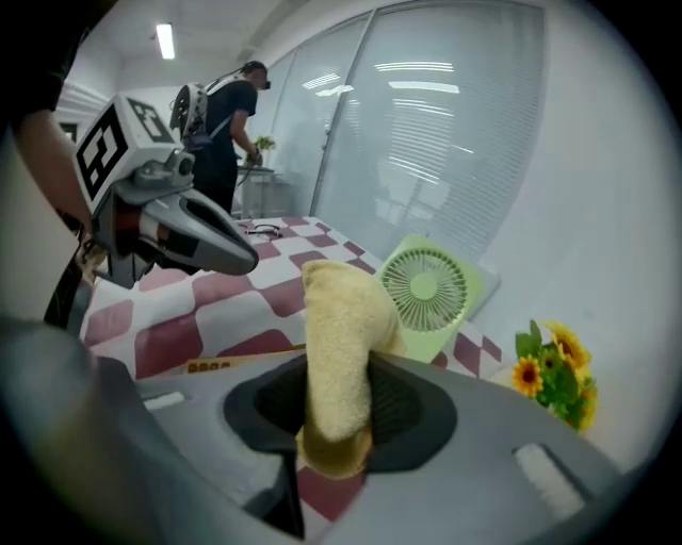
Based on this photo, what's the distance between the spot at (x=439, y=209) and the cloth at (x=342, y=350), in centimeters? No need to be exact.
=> 73 centimeters
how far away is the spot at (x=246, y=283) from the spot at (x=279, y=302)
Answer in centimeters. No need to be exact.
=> 6 centimeters
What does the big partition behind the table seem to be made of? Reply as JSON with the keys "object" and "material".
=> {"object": "partition", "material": "glass"}
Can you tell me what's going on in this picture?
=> A gripper holds a yellow cloth above a table with a red-and-white checked covering, with a green fan and sunflowers nearby, another gripper at left and a person working in the background.
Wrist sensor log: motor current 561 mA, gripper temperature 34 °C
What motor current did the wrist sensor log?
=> 561 mA
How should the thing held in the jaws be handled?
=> It's soft and squashable, so a gentle grip is enough, and it should be kept from dragging or snagging on things nearby.
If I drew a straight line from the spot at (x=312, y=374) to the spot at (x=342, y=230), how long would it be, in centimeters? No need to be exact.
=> 98 centimeters
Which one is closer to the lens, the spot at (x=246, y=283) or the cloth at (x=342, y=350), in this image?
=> The cloth at (x=342, y=350)
